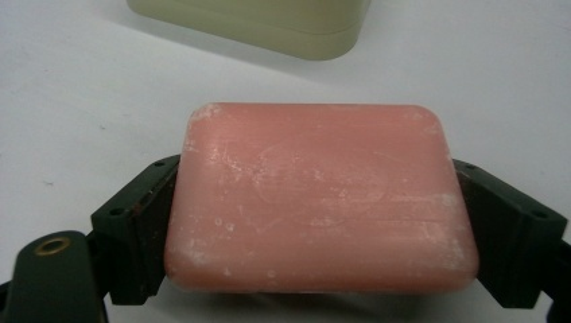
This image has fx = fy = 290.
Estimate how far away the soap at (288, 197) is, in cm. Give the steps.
Physical span: about 6.9 cm
Edges: (174, 197), (463, 199)
Span in the image = sqrt((463 - 174)^2 + (199 - 197)^2) = 289 px
Distance from the camera = focal length * physical span / span in the image = 290 * 6.9 / 289 = 6.9 cm
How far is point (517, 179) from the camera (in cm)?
10.9
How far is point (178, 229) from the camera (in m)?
0.067
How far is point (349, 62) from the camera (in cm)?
13.4
